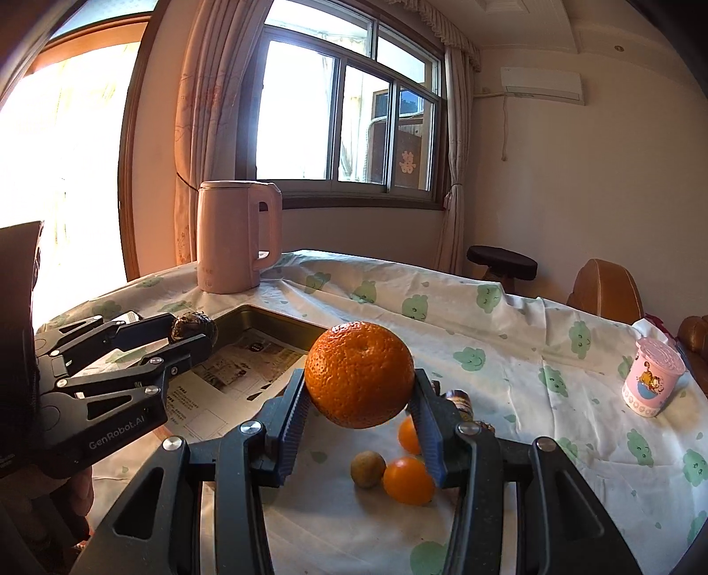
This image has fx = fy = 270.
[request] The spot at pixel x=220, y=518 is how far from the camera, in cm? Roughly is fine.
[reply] 4cm.
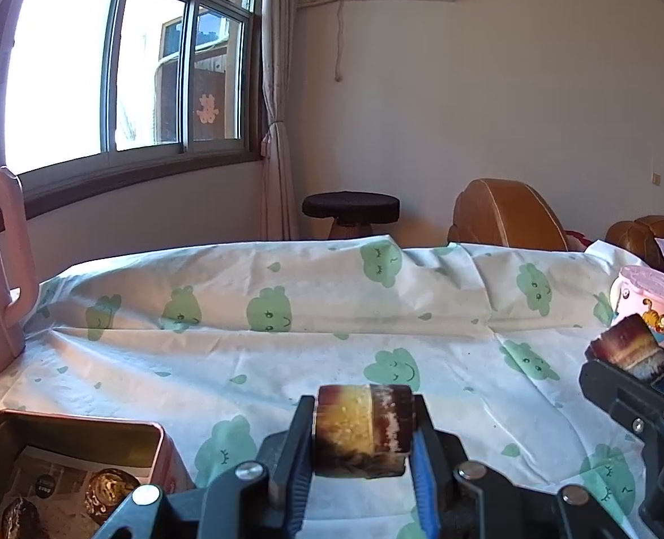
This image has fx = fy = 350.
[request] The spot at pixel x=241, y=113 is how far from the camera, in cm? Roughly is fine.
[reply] 203cm.
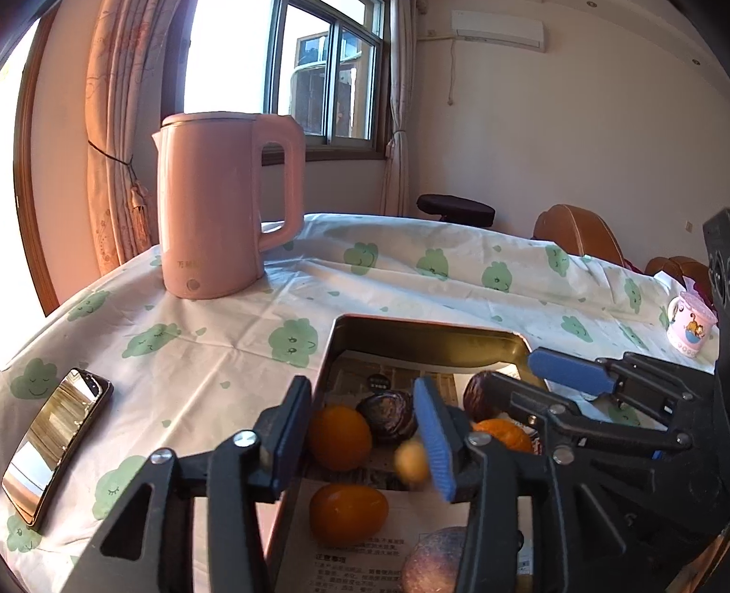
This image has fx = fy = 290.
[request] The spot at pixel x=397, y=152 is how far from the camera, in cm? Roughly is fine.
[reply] 209cm.
